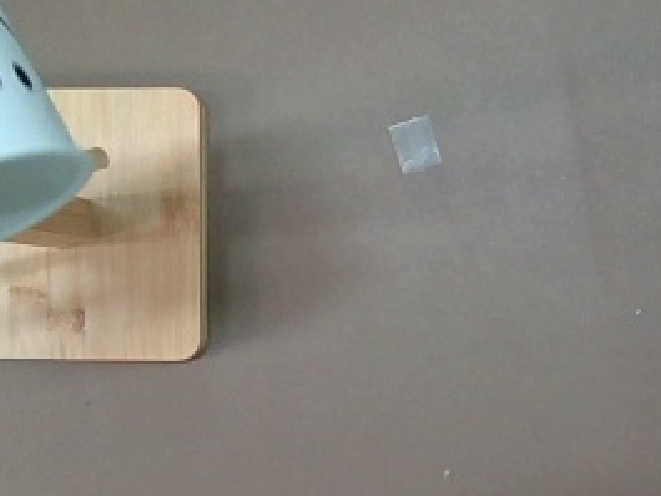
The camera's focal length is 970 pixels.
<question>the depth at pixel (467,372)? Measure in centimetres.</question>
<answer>55.7 centimetres</answer>
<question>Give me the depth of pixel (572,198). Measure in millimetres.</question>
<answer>552 millimetres</answer>
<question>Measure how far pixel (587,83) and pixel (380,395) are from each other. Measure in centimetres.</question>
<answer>21.7 centimetres</answer>
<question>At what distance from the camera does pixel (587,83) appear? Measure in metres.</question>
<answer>0.555 metres</answer>
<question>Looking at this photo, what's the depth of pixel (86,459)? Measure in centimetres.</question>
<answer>59.8 centimetres</answer>
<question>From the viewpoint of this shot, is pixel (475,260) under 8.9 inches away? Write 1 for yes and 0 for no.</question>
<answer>0</answer>
